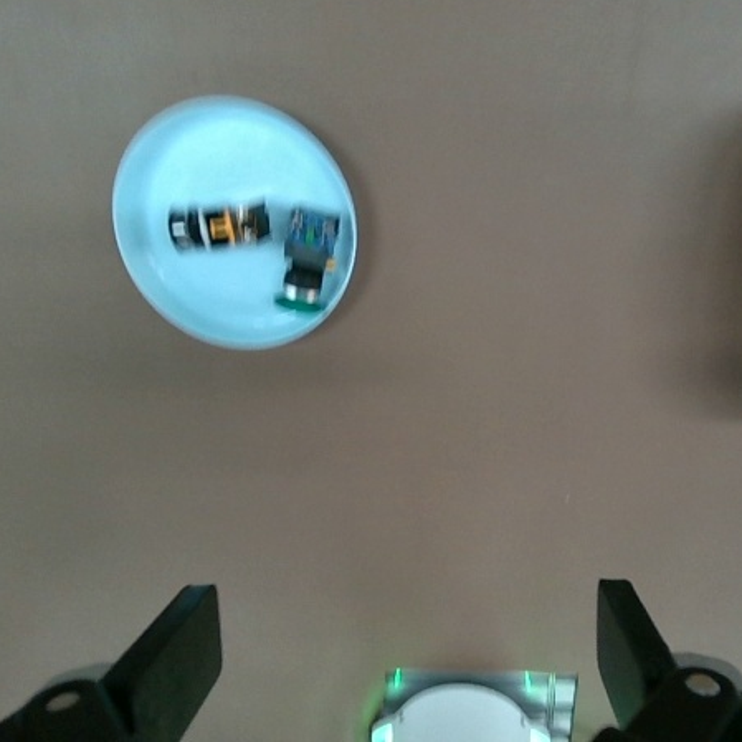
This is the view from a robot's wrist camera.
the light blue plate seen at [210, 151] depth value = 0.477 m
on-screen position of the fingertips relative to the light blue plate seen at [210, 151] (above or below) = below
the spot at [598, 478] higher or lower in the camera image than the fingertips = higher
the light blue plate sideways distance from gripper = 0.172 m to the left
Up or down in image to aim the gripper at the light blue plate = up
